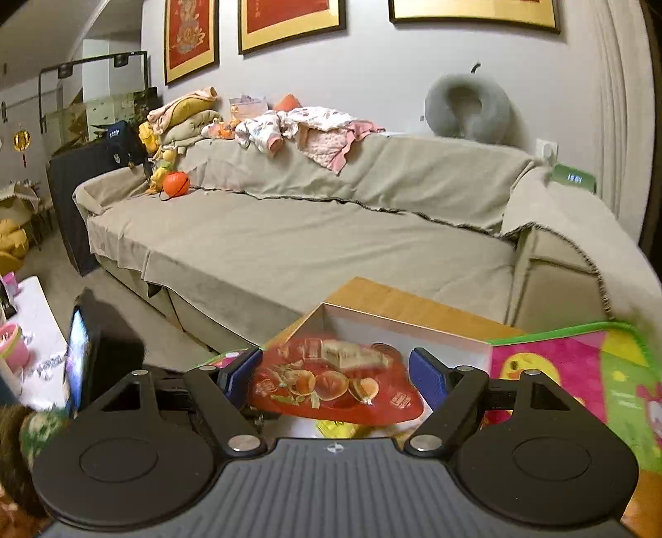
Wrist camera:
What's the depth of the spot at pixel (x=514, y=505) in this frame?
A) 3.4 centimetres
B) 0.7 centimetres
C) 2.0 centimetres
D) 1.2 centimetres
A) 3.4 centimetres
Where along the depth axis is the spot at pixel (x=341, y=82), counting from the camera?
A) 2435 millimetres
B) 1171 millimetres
B) 1171 millimetres
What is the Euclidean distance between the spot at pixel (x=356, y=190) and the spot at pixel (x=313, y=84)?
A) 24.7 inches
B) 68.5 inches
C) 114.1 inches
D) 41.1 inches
A) 24.7 inches
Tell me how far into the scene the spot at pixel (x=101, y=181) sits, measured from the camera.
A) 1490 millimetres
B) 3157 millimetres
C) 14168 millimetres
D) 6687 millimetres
A) 1490 millimetres
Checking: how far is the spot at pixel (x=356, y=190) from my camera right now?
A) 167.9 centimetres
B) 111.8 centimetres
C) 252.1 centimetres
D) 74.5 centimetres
B) 111.8 centimetres
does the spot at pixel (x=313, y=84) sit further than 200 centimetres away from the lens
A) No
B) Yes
A) No
